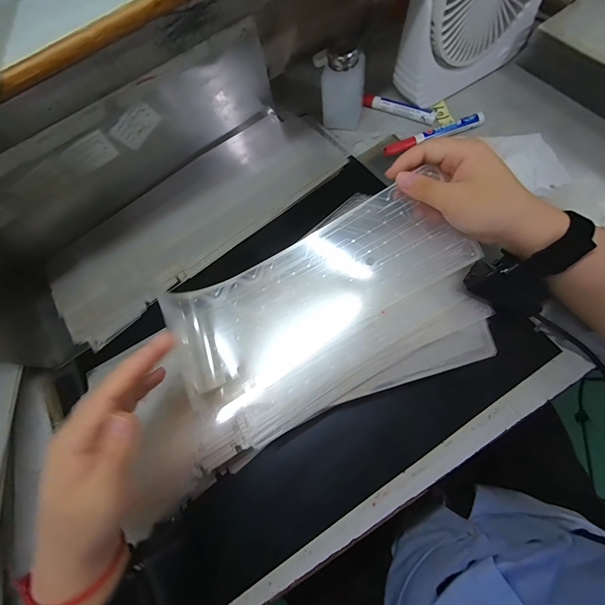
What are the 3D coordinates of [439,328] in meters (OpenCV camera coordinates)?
(0.144, 0.027, 0.308)

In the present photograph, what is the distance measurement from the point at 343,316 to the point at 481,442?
0.610ft

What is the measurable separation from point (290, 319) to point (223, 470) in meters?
0.179

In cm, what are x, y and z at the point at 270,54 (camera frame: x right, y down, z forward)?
(-5.8, -45.3, 53.5)

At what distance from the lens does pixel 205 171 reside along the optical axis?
1.732 ft

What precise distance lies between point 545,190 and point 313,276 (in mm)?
322

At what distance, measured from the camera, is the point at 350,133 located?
1.491ft

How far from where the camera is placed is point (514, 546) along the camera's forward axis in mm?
324

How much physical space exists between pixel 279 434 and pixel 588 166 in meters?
0.510

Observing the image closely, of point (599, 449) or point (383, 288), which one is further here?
point (599, 449)

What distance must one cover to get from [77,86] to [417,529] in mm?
616

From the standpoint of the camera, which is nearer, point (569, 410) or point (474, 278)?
point (474, 278)

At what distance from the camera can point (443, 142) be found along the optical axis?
0.265m

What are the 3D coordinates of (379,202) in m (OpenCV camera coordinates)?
(0.081, -0.106, 0.310)

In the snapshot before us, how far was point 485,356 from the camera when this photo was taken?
30.9 centimetres

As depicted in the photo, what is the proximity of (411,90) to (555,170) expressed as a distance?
0.730 ft

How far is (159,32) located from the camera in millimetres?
203

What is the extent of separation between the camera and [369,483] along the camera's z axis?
0.294 metres

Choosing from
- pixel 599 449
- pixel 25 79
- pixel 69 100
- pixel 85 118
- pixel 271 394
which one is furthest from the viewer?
pixel 599 449

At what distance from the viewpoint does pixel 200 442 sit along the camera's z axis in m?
0.288

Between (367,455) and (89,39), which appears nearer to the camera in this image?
(89,39)

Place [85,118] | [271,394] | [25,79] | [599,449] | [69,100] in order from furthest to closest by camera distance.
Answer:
1. [599,449]
2. [85,118]
3. [271,394]
4. [69,100]
5. [25,79]

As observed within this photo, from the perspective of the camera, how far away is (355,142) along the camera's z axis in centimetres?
44.7
